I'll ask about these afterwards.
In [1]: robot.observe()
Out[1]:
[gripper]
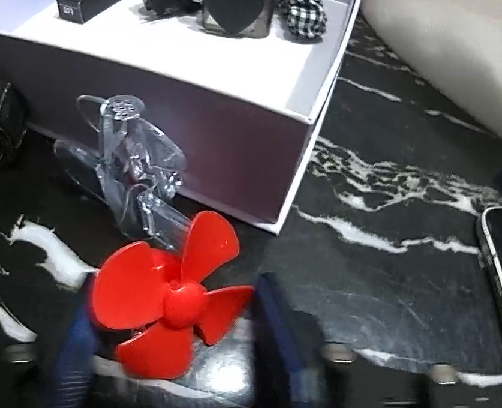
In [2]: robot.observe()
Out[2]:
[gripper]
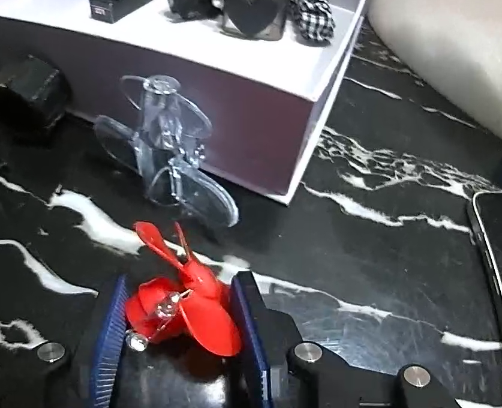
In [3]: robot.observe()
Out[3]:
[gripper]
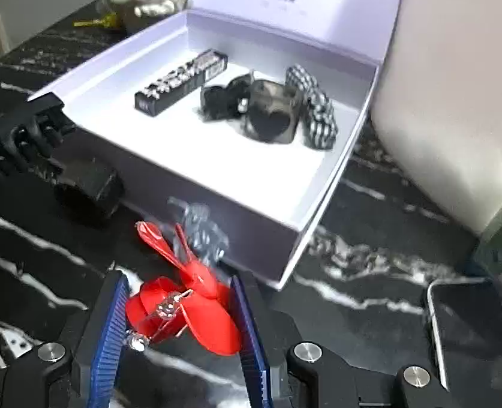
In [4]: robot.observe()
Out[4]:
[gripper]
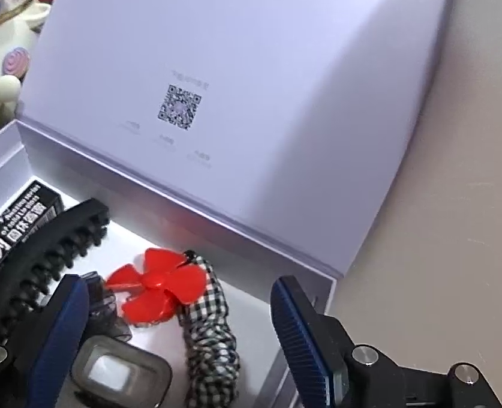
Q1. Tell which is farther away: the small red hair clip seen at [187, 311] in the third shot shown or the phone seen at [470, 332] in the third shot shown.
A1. The phone

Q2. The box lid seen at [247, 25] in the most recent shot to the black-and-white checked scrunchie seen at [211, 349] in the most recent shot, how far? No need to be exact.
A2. 16 centimeters

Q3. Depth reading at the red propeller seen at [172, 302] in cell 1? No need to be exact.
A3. 10 centimeters

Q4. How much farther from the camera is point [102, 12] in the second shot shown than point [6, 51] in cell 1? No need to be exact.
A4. 11 centimeters

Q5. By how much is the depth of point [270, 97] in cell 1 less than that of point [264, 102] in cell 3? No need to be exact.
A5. 10 centimeters

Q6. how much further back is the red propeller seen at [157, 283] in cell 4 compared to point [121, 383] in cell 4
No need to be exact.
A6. 4 centimeters

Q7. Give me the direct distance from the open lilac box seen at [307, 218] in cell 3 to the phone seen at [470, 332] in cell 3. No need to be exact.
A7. 15 centimeters

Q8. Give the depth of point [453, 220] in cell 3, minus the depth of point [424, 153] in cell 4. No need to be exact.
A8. 13 centimeters

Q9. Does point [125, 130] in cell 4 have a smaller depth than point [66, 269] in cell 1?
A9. No

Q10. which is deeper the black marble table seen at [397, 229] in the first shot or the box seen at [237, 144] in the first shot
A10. The black marble table

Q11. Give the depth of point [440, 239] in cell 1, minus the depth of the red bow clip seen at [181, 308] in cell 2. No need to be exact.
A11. 6 centimeters

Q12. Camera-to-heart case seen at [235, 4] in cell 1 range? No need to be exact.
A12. 19 centimeters

